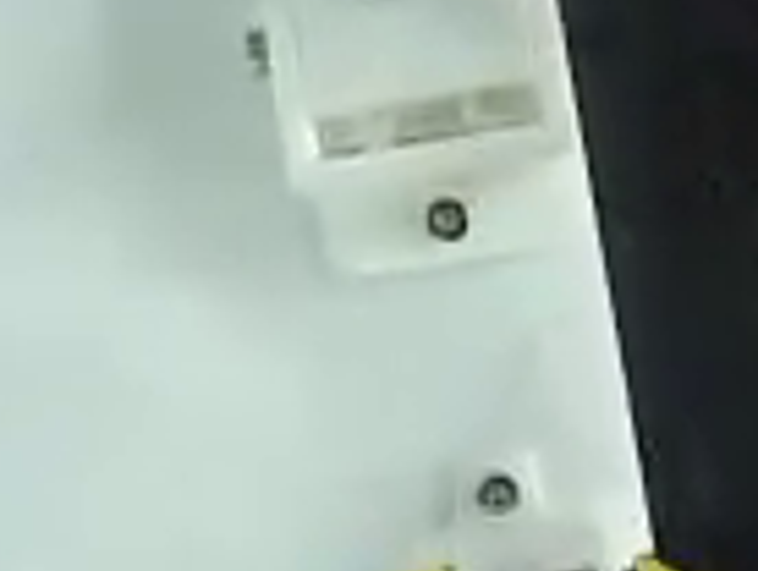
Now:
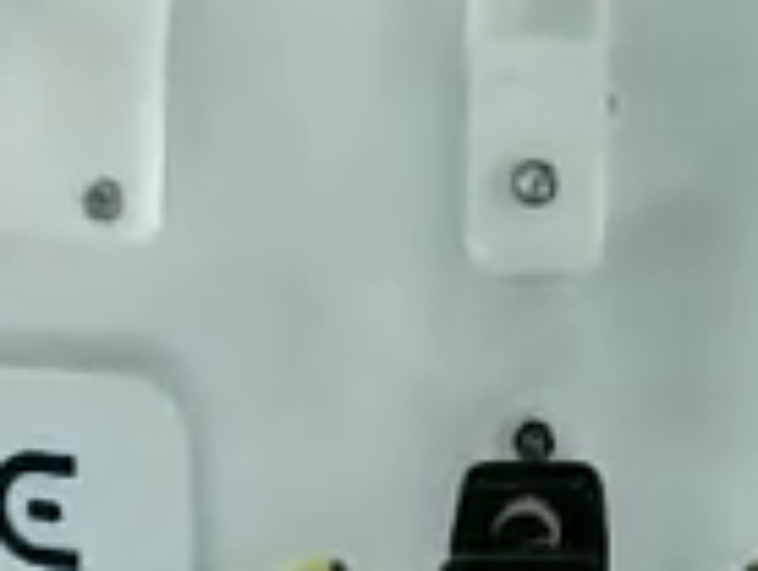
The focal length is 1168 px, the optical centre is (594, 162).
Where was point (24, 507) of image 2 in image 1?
out of view
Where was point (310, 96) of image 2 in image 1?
out of view
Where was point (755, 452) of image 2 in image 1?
out of view
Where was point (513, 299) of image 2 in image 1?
out of view
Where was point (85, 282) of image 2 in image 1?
out of view
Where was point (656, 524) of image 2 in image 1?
out of view
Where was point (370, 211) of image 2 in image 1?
out of view
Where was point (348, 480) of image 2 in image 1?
out of view
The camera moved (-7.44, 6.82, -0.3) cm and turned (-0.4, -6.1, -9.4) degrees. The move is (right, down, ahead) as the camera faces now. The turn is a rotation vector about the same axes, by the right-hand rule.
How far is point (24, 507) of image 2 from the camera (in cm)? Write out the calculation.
Same point in image 1: out of view, so can't triangulate
Depth by eye: about 12.9 cm
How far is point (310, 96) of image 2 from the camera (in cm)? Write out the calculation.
Same point in image 1: out of view, so can't triangulate
Depth by eye: about 13.4 cm
